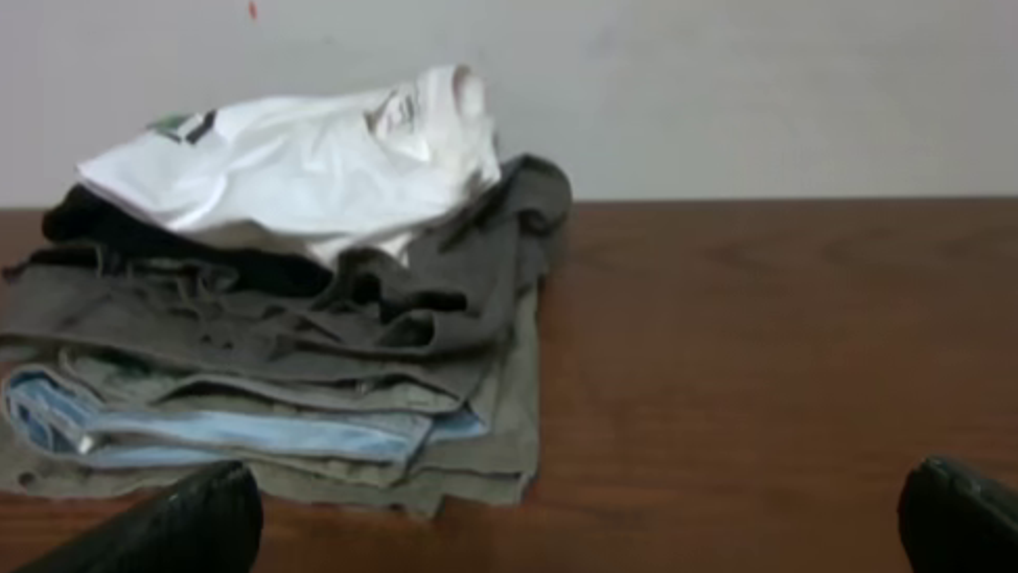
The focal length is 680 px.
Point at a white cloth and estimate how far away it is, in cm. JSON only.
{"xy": [312, 178], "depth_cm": 36.9}
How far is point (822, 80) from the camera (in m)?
0.597
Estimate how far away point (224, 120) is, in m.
0.432
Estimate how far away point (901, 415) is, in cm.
39.4
